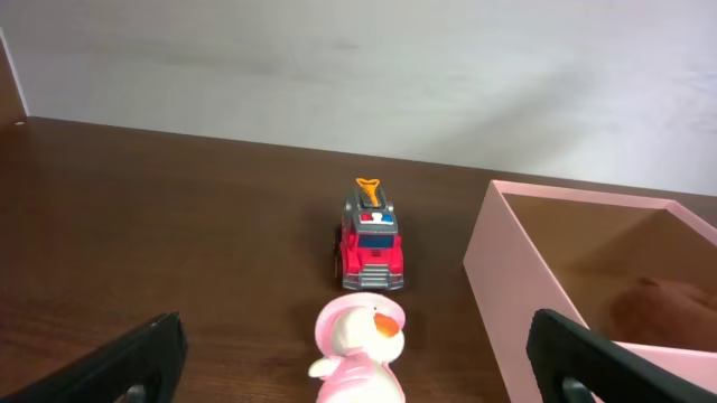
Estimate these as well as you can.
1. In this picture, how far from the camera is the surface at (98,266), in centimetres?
It's roughly 33.5 cm from the lens.
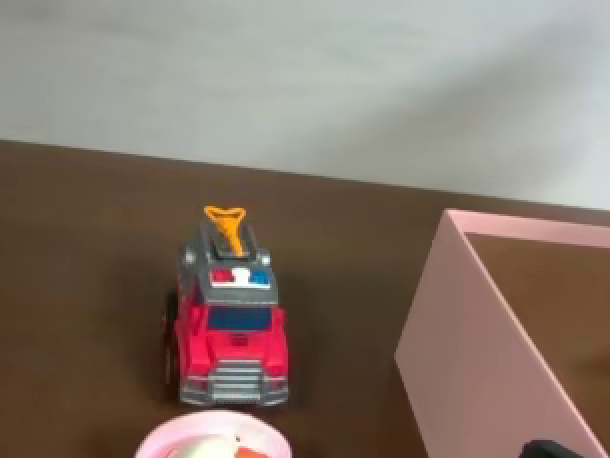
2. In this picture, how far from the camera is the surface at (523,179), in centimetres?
It's roughly 67.1 cm from the lens.
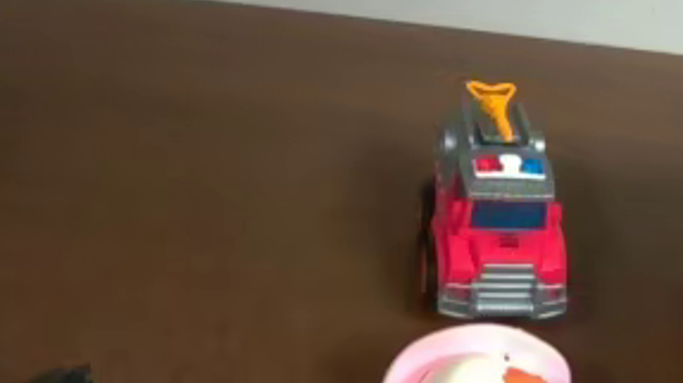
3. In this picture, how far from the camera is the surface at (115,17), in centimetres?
It's roughly 60.8 cm from the lens.
